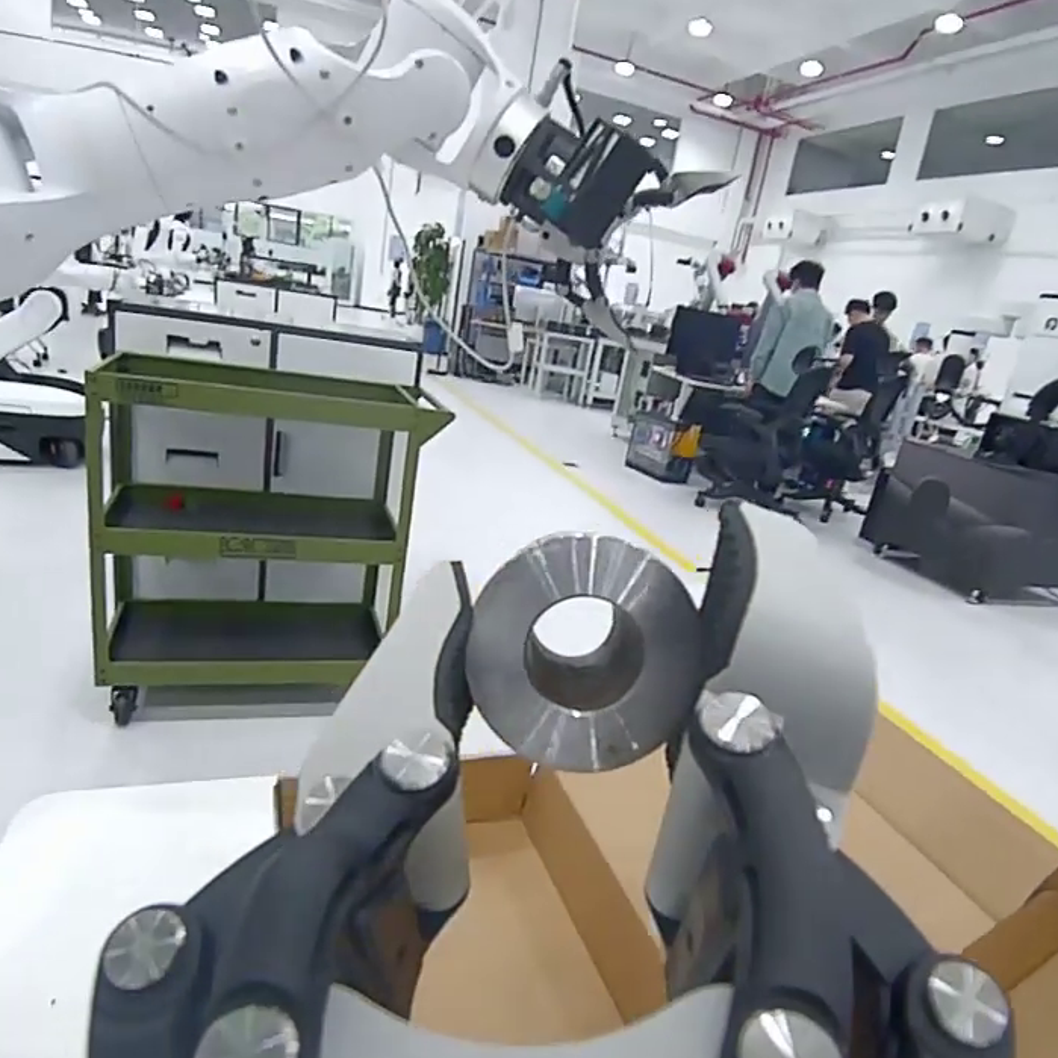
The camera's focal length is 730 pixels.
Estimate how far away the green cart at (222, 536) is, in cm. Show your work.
Actual size ~ 62.4 cm
Opposite edges: (89, 539), (407, 533)
Apparent size = sqrt((407 - 89)**2 + (539 - 533)**2) = 318 px
Depth = focal length * actual size / apparent size = 730 * 62.4 / 318 = 143.2 cm
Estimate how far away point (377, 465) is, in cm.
180.2
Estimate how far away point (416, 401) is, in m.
1.616
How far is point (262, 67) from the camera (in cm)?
43.5
